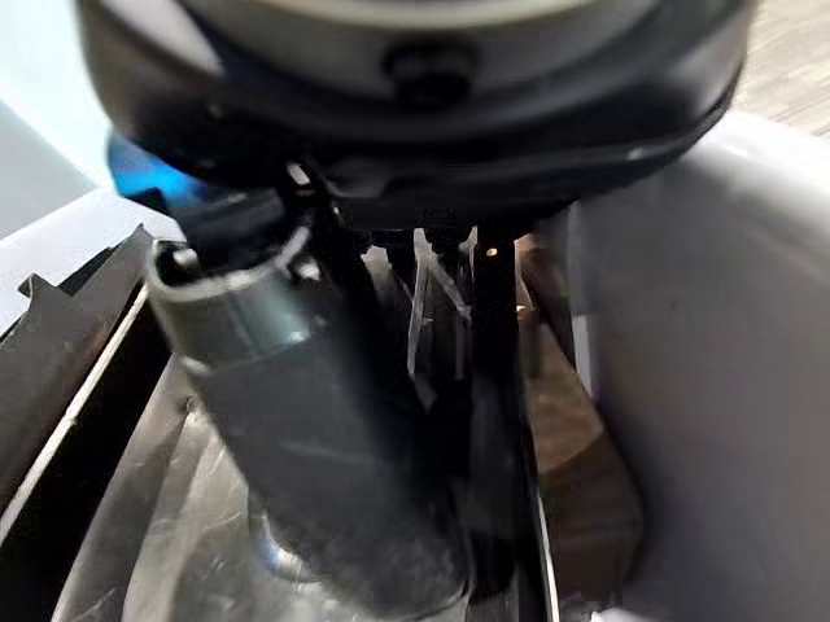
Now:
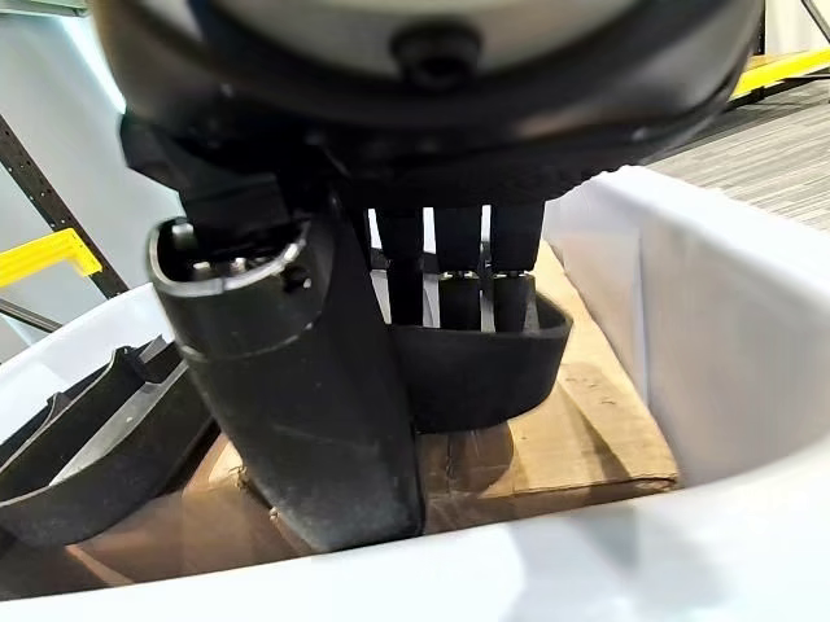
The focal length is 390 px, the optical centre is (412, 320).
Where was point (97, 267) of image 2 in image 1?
out of view
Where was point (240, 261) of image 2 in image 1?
moved
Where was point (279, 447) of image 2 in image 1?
on the gripper
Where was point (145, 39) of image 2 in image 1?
on the gripper
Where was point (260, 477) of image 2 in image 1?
on the gripper
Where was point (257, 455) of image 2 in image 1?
on the gripper
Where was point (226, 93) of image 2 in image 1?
on the gripper
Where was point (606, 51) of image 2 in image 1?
on the gripper
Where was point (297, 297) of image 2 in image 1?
on the gripper
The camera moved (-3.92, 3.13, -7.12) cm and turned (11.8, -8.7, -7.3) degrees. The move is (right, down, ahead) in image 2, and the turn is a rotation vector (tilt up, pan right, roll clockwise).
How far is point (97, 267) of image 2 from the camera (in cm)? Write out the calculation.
Same point in image 1: out of view, so can't triangulate
Depth ≈ 79.1 cm
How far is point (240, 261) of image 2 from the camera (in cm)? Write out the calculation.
Same point in image 1: it moved, so can't triangulate
Depth ≈ 6.0 cm
